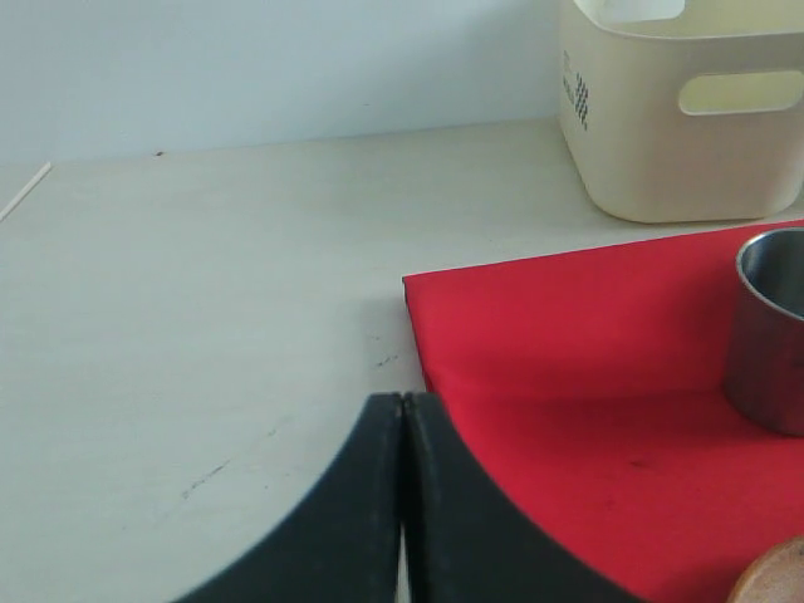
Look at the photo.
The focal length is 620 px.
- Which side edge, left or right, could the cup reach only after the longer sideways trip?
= left
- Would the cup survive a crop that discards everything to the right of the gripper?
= no
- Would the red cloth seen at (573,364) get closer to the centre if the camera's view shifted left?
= no
